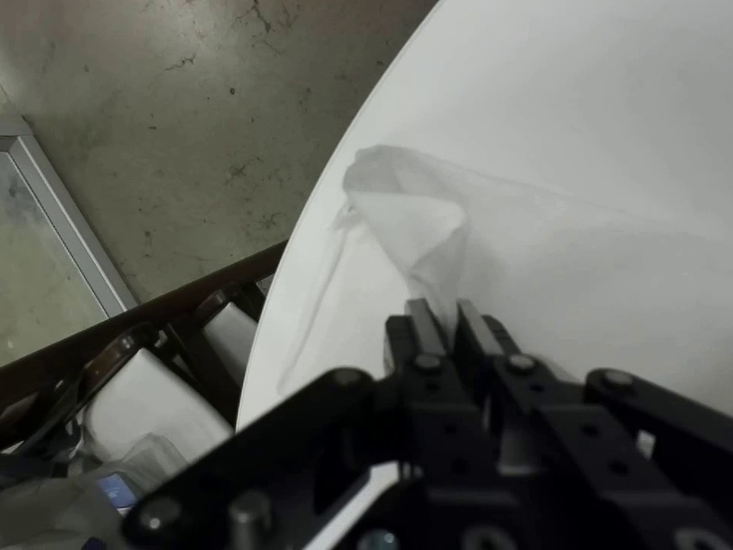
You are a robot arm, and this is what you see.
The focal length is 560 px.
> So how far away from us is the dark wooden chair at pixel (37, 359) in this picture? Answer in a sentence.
It's roughly 55.4 cm from the lens.
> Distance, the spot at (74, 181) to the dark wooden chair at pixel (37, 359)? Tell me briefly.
~99.0 cm
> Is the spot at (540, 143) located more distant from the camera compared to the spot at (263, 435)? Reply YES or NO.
YES
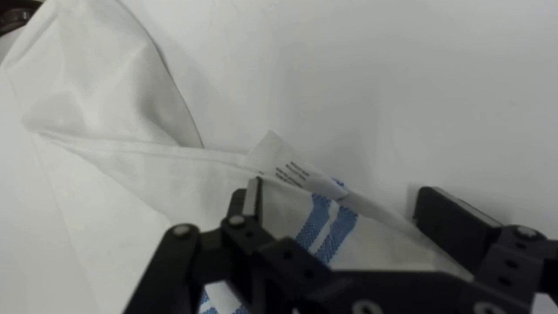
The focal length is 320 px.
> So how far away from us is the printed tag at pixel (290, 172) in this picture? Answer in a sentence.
It's roughly 17.1 cm from the lens.
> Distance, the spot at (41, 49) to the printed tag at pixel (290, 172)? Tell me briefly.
~25.5 cm
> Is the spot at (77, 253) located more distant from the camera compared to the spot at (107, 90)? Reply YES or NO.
YES
